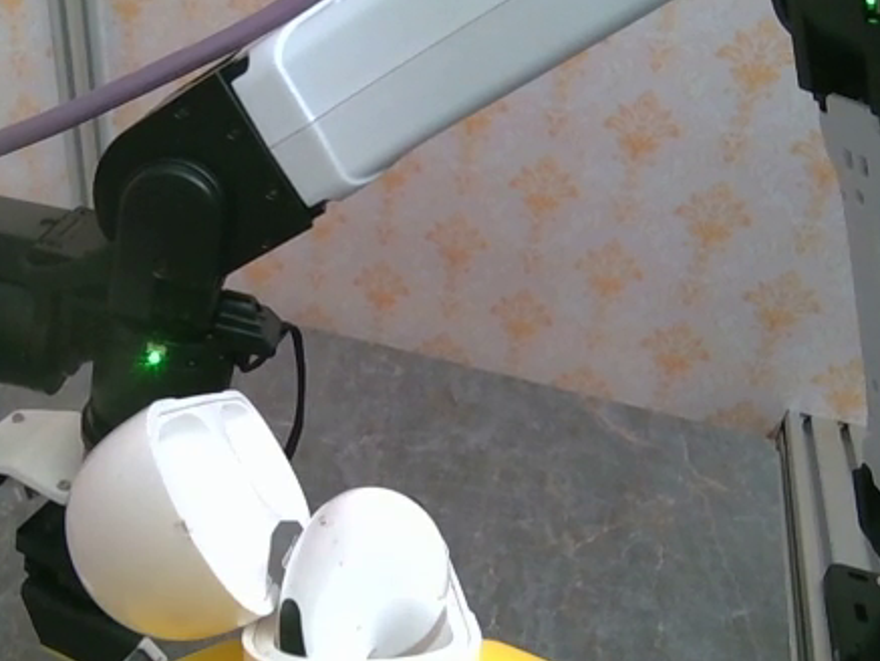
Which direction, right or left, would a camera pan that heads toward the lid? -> Left.
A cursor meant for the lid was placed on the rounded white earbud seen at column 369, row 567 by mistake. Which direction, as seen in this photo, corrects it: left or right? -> Left.
